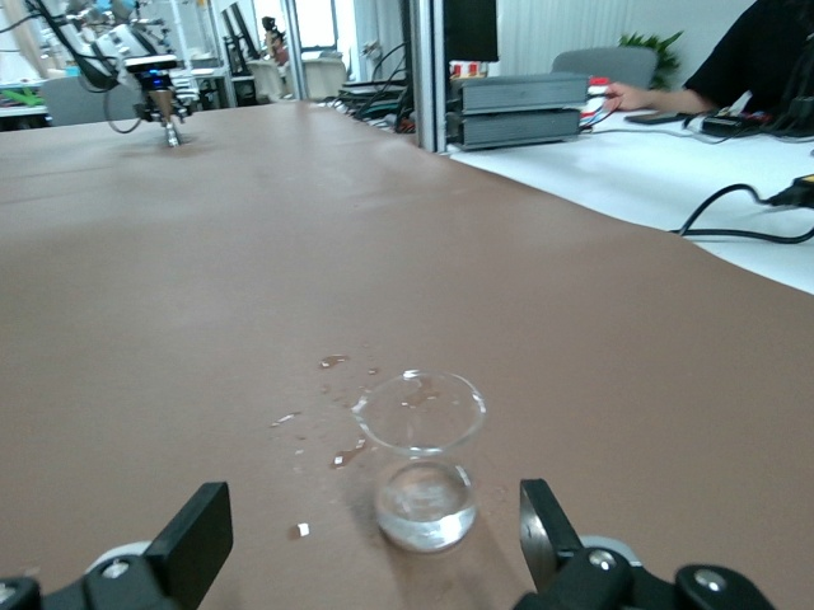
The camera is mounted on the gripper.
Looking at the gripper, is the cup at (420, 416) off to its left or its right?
right

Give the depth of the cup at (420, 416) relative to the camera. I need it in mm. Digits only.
282

